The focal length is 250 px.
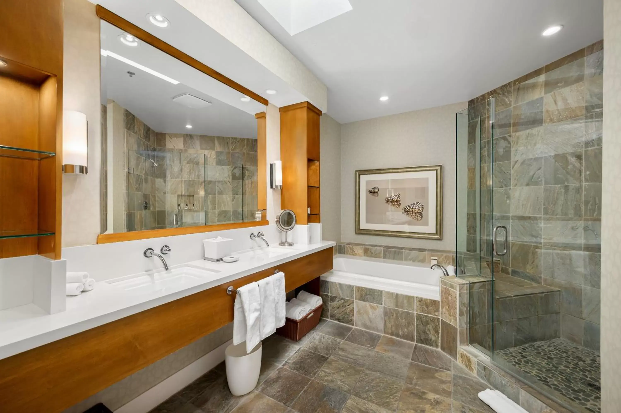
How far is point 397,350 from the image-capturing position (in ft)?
7.52

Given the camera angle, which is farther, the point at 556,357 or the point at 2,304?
the point at 556,357

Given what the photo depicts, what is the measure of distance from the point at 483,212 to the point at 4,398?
2823 mm

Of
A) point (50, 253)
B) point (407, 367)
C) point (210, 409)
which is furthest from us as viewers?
point (407, 367)

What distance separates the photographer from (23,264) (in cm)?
104

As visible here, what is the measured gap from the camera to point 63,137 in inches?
46.4

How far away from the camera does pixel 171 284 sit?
1.38m

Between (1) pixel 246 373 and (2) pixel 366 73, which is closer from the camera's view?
(1) pixel 246 373

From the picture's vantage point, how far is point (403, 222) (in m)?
3.59

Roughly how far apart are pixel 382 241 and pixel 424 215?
2.33 ft

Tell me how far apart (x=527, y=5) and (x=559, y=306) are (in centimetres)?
213

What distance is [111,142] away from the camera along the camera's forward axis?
4.70ft

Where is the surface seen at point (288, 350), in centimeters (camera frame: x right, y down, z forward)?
(-21, 133, 230)

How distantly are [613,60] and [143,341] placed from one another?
240 cm

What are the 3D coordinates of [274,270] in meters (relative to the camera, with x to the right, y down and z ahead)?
(-0.27, 0.49, 1.91)

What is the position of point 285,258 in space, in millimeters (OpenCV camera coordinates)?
(-202, 415, 2002)

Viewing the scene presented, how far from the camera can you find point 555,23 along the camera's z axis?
181 centimetres

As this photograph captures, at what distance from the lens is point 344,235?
405 cm

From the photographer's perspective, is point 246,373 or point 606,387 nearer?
point 606,387

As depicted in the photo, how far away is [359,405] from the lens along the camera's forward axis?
1.67 meters

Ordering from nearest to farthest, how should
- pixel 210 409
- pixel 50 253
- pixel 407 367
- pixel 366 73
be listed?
pixel 50 253 → pixel 210 409 → pixel 407 367 → pixel 366 73

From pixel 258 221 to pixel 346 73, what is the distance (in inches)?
68.8

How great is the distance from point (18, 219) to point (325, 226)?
2915 millimetres
